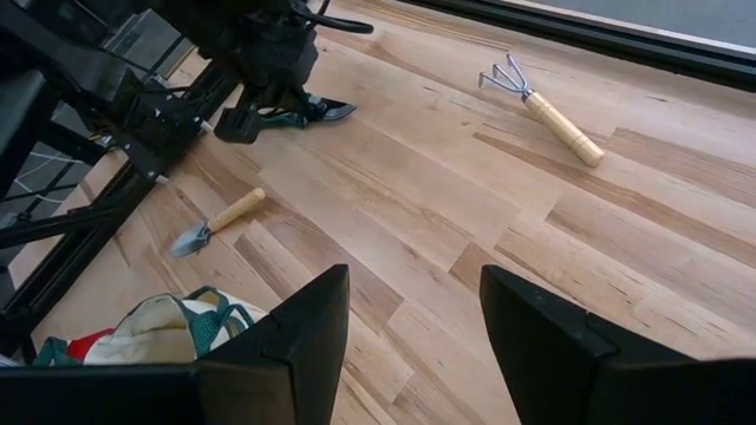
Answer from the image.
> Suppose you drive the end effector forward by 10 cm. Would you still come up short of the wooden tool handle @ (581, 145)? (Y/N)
Y.
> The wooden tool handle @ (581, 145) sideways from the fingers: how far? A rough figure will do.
17 cm right.
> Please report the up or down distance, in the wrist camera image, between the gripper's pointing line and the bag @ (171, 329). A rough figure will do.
17 cm down.
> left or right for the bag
Left.
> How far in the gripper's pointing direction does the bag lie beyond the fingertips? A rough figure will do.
~19 cm.
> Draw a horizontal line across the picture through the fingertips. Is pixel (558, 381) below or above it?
Below.
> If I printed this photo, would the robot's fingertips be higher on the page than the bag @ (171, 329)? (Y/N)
Y.
